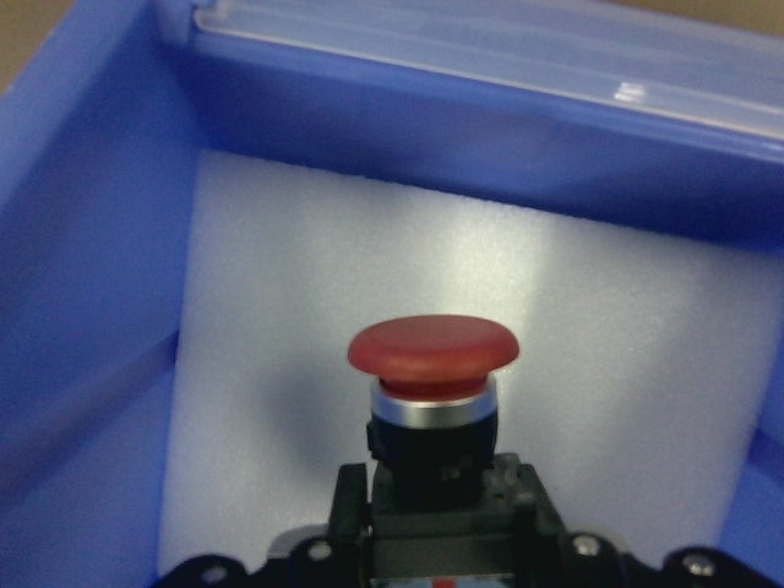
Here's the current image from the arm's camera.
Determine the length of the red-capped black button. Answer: The length of the red-capped black button is about 40 millimeters.
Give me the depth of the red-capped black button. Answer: The red-capped black button sits 131 millimeters from the camera.
